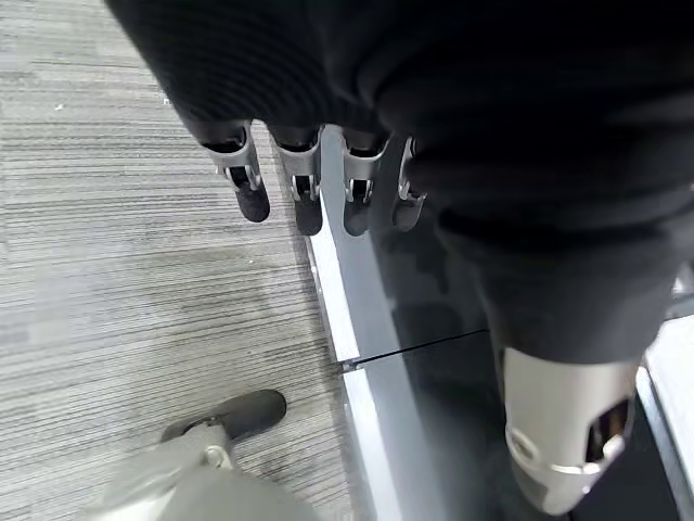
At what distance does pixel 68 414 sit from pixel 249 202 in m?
0.482

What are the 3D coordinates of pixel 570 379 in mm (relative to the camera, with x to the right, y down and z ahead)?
(42, 19, 65)

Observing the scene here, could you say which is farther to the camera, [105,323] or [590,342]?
[105,323]

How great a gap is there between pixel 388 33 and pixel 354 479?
59.7cm

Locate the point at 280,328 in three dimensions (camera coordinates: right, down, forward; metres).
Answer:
(-0.120, 0.078, 0.546)

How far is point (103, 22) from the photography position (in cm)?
56.0

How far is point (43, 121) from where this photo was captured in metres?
0.500

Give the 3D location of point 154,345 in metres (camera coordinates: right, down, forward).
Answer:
(-0.286, 0.094, 0.487)

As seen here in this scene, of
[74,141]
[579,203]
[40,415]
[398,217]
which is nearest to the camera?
[579,203]

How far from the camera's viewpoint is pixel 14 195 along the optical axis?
470mm

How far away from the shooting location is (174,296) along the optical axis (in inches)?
19.97

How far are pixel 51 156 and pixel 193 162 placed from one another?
0.190 m

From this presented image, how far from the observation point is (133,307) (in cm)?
48.9

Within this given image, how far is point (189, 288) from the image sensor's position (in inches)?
20.32

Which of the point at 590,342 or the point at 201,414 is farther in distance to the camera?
the point at 201,414

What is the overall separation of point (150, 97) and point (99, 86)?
7.2 centimetres

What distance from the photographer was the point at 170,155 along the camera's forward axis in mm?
551

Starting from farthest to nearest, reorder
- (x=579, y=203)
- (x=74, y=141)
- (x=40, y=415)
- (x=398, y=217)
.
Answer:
(x=74, y=141)
(x=40, y=415)
(x=398, y=217)
(x=579, y=203)

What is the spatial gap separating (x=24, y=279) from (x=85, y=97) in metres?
0.293

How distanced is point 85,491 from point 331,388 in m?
0.344

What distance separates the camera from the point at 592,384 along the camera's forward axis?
0.065 m

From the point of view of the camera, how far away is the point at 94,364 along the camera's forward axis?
18.21 inches
